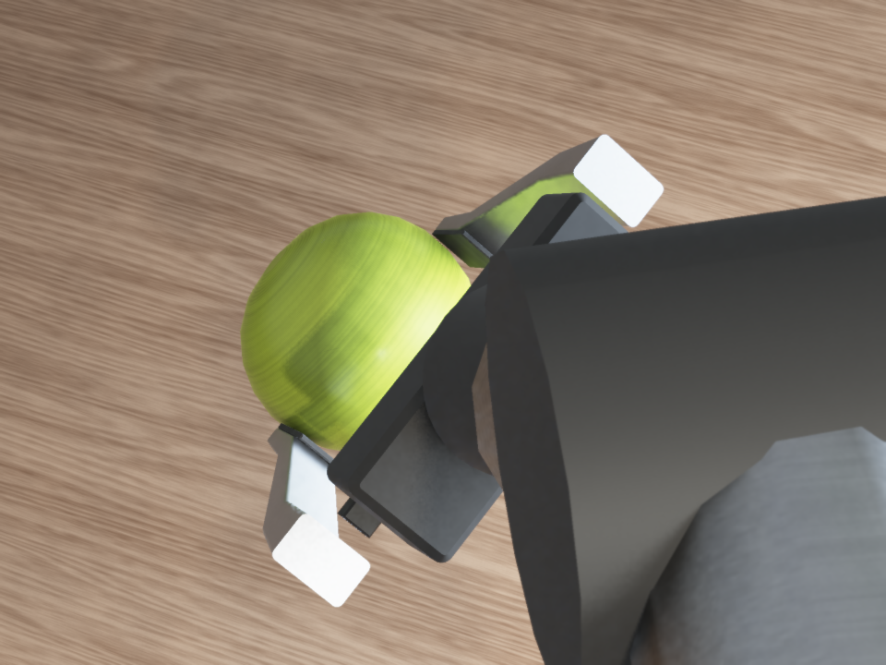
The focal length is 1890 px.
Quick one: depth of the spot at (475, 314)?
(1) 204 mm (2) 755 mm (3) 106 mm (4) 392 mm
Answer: (4)
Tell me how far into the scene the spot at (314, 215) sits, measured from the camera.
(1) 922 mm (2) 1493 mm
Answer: (1)
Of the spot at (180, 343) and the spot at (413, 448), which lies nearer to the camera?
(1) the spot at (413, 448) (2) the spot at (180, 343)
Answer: (1)
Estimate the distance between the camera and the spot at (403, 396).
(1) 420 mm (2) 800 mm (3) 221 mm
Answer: (1)
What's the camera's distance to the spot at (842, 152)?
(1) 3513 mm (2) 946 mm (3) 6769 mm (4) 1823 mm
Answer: (2)
